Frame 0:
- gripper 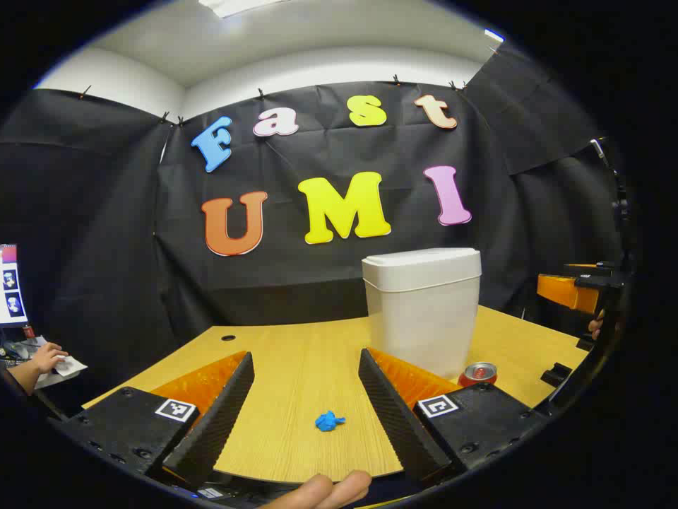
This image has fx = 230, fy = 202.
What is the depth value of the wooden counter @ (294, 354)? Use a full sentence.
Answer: The camera sees the wooden counter @ (294, 354) at a depth of 51.4 centimetres.
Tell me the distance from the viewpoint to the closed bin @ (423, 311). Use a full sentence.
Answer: From where the picture was taken, the closed bin @ (423, 311) is about 30.5 centimetres away.
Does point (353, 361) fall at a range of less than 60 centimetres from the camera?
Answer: Yes
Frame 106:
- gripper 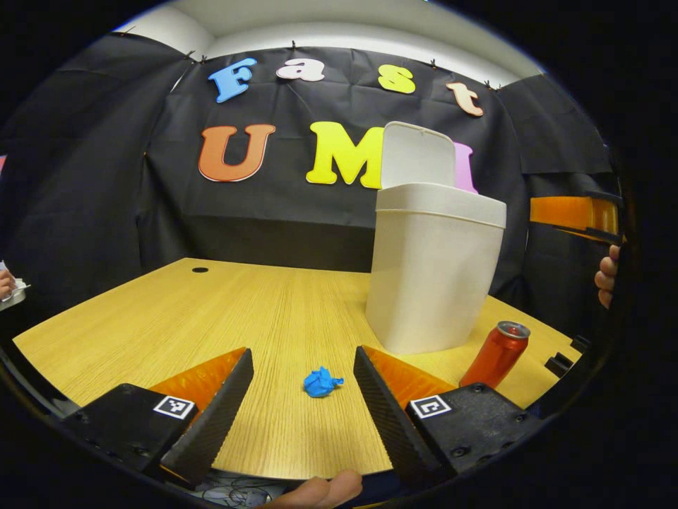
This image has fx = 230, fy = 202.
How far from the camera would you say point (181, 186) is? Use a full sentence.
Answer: Point (181, 186) sits 65.2 centimetres from the camera.
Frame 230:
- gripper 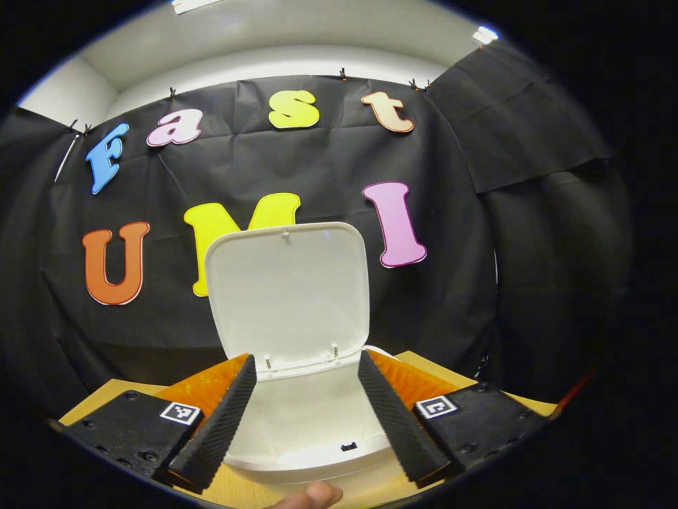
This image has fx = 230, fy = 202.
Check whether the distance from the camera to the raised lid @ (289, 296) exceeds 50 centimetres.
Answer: No
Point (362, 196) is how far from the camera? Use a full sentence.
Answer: The estimated depth of point (362, 196) from the camera is 72.4 centimetres.
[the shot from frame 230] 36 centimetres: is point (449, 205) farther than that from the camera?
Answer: Yes
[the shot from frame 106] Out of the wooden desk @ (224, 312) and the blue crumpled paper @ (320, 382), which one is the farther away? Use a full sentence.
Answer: When the wooden desk @ (224, 312) and the blue crumpled paper @ (320, 382) are compared by camera distance, the farther is the wooden desk.
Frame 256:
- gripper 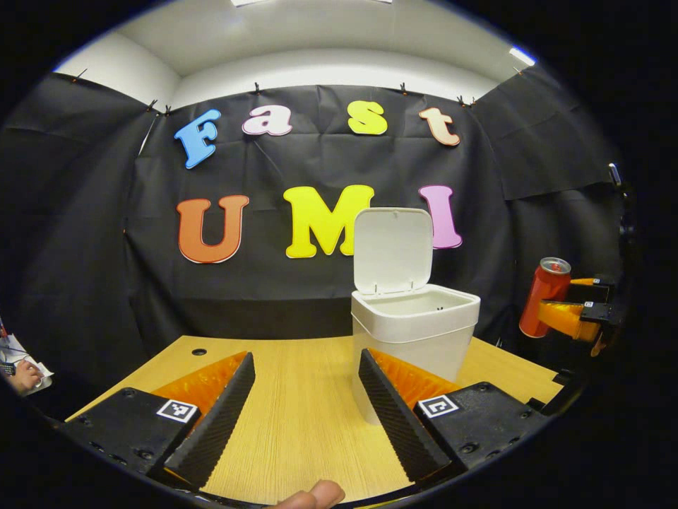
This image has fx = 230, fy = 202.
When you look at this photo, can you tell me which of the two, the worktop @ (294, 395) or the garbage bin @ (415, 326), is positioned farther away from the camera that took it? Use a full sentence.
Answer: Between the garbage bin @ (415, 326) and the worktop @ (294, 395), the one that lies farther from the camera is the worktop.
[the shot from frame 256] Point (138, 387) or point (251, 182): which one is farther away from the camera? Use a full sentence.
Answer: Between point (138, 387) and point (251, 182), the object deeper in the scene is point (251, 182).
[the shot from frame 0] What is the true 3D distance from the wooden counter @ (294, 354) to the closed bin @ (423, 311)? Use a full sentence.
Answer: The closed bin @ (423, 311) lies at a distance from the wooden counter @ (294, 354) of about 36.8 centimetres.
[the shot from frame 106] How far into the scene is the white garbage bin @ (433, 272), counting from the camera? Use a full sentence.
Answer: The distance from the camera to the white garbage bin @ (433, 272) comes out to 27.5 centimetres.
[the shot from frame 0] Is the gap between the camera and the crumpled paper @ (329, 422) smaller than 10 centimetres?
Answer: No
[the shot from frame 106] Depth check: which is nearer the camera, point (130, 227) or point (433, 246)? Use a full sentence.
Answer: Of point (130, 227) and point (433, 246), the one in front from the camera's view is point (433, 246).
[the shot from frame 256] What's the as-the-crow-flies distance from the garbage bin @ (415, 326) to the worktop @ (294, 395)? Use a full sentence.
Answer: The actual distance between the garbage bin @ (415, 326) and the worktop @ (294, 395) is close to 34.3 centimetres.
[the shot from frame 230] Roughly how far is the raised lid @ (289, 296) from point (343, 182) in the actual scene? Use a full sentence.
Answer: Between the raised lid @ (289, 296) and point (343, 182), the distance is 59.8 centimetres.
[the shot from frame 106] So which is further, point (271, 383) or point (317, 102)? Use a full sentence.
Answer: Of the pair point (271, 383) and point (317, 102), the one farther out is point (317, 102).
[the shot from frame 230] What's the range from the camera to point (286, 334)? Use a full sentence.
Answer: The camera is separated from point (286, 334) by 24.3 centimetres.
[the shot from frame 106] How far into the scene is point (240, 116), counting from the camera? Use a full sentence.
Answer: Relative to the camera, point (240, 116) sits at a depth of 66.7 centimetres.
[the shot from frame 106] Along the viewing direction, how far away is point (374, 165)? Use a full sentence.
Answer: Seen from the camera, point (374, 165) lies at a depth of 78.5 centimetres.
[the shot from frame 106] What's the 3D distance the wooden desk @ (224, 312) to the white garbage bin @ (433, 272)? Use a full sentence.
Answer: The vector from the wooden desk @ (224, 312) to the white garbage bin @ (433, 272) has a length of 35.1 centimetres.
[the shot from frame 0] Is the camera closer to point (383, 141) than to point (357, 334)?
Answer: No
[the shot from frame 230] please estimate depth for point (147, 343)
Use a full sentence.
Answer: Point (147, 343) appears at a camera distance of 41.4 centimetres.
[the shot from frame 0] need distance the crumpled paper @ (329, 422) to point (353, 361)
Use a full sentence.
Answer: Measured in 3D, the distance from the crumpled paper @ (329, 422) to point (353, 361) is 22.2 centimetres.
